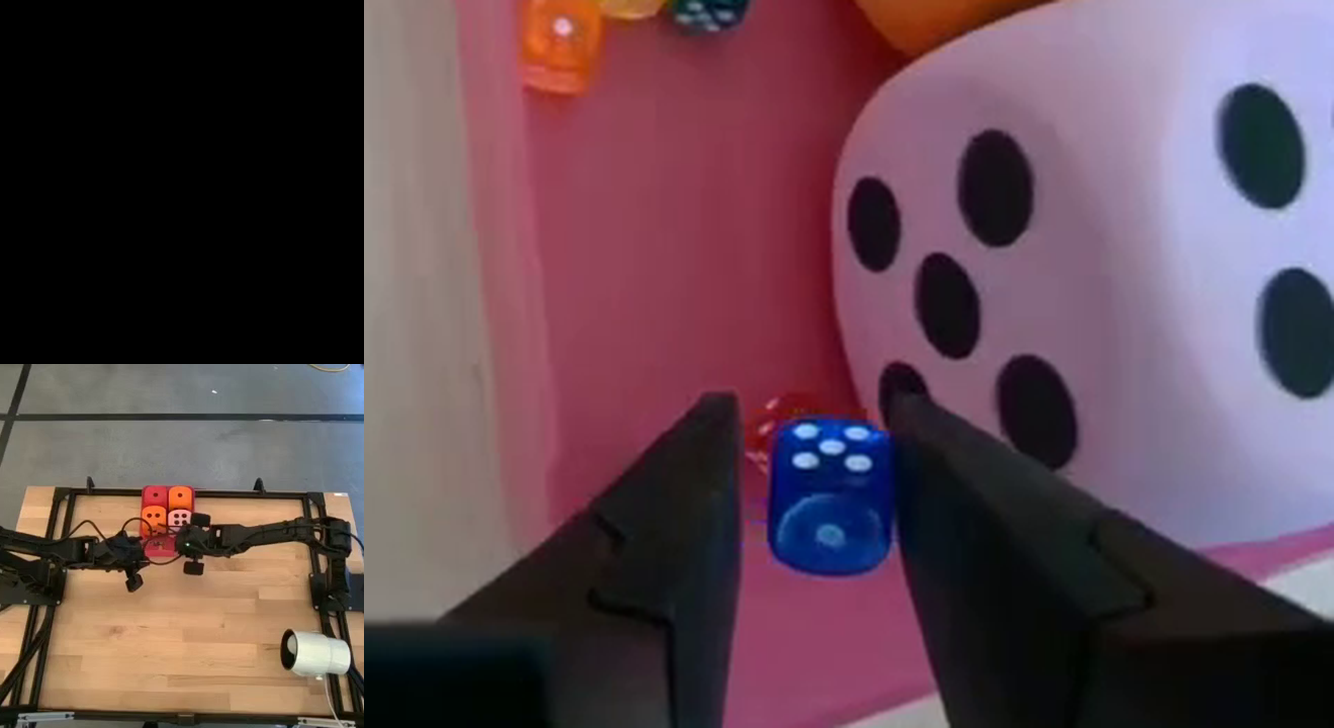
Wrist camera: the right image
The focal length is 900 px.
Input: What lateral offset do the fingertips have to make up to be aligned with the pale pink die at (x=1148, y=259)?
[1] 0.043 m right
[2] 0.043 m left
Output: [1]
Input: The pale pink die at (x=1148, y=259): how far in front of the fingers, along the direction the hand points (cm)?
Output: 1.6 cm
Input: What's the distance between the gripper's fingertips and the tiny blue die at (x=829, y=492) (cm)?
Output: 1.0 cm
